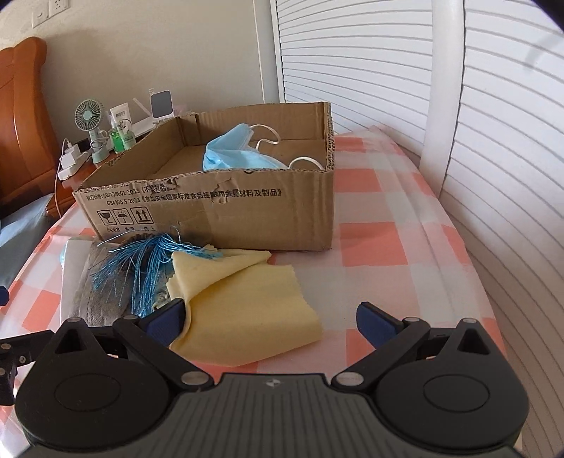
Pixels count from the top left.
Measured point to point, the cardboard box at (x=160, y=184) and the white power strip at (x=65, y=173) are 29.0 inches apart.
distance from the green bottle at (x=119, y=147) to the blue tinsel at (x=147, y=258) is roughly 26.9 inches
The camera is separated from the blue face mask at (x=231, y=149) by 10.7 inches.
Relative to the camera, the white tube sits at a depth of 22.5 inches.
